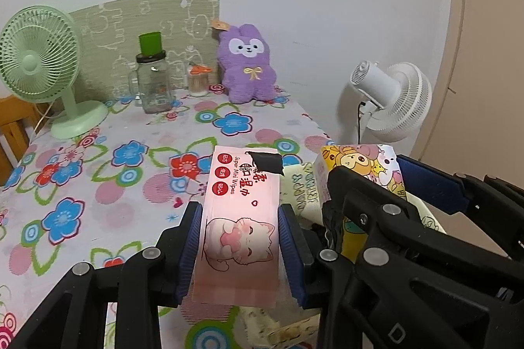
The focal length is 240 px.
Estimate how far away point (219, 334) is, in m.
0.183
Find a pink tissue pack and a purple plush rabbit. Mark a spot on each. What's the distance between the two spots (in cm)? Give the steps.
Pink tissue pack: pixel (236, 269), depth: about 10.2 cm
Purple plush rabbit: pixel (249, 77), depth: about 54.9 cm
Offset in the image plane: about 22.1 cm
Depth offset = 54.9 - 10.2 = 44.7 cm
Total distance = sqrt(offset in the image plane^2 + depth offset^2) = sqrt(22.1^2 + 44.7^2) = 49.9 cm
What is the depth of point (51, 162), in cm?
39.5
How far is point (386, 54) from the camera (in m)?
0.759
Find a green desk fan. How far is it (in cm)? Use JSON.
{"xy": [52, 72], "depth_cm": 34.7}
